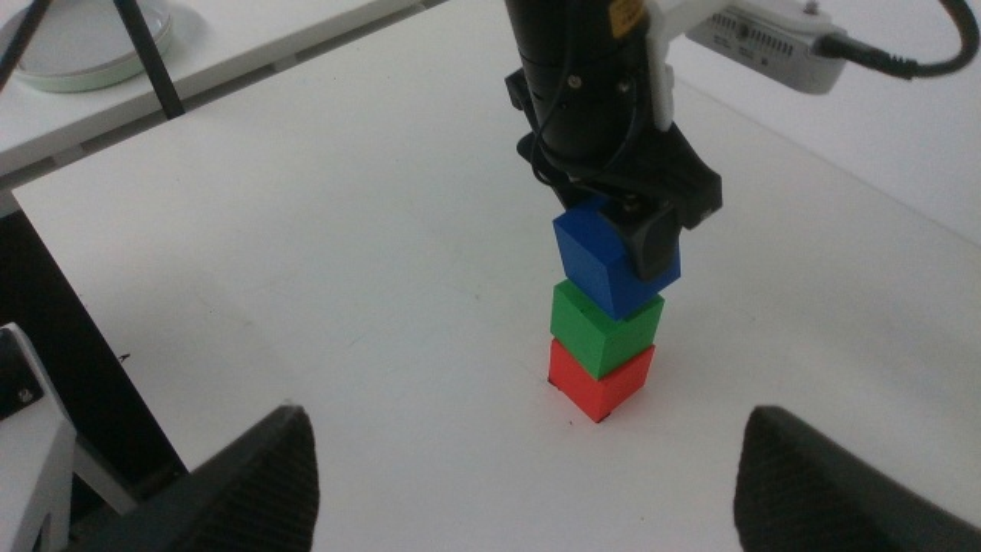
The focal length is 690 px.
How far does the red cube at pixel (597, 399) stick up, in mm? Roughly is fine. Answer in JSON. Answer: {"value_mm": 51}
